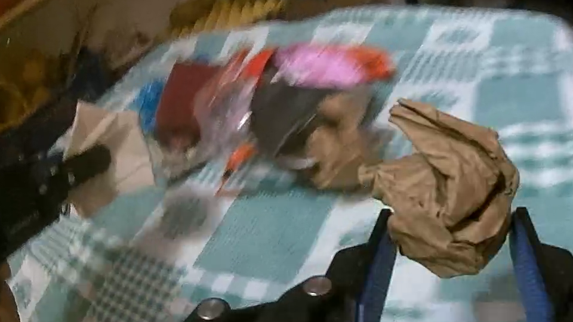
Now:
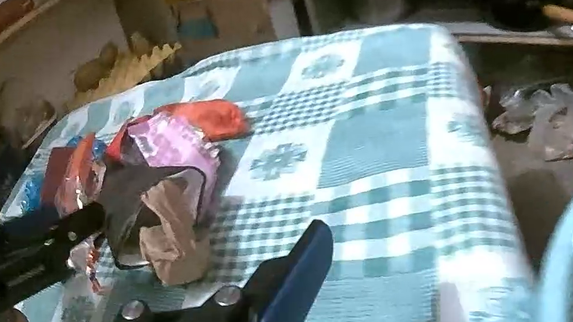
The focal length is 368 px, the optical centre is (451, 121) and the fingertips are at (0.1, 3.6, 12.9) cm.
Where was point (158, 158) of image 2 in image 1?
[310, 82]
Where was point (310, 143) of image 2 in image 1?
[459, 93]
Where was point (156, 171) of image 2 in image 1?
[314, 91]
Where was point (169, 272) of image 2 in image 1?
[336, 174]
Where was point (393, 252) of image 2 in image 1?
[541, 181]
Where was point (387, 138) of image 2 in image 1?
[528, 99]
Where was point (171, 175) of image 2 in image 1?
[339, 94]
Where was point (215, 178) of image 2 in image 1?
[366, 110]
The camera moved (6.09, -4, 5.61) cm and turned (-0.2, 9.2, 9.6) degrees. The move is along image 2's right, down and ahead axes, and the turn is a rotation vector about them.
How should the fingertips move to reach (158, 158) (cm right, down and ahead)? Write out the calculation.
Match in image 1: (310, 82)
Lens distortion: too large to triangulate
Estimated depth ≈ 23.0 cm
Right of the camera ≈ -24.1 cm
Down from the camera ≈ 3.1 cm
Offset = (right, down, depth) - fingertips = (-24.1, 3.1, 23.0) - (0.1, 3.6, 12.9) = (-24.2, -0.5, 10.1) cm
If I closed now, would that point be between the fingertips? no
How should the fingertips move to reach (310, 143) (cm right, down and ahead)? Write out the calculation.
Match in image 1: (459, 93)
Lens distortion: too large to triangulate
Estimated depth ≈ 27.9 cm
Right of the camera ≈ -11.3 cm
Down from the camera ≈ 1.8 cm
Offset = (right, down, depth) - fingertips = (-11.3, 1.8, 27.9) - (0.1, 3.6, 12.9) = (-11.4, -1.8, 15.0) cm
If I closed now, would that point be between the fingertips? no
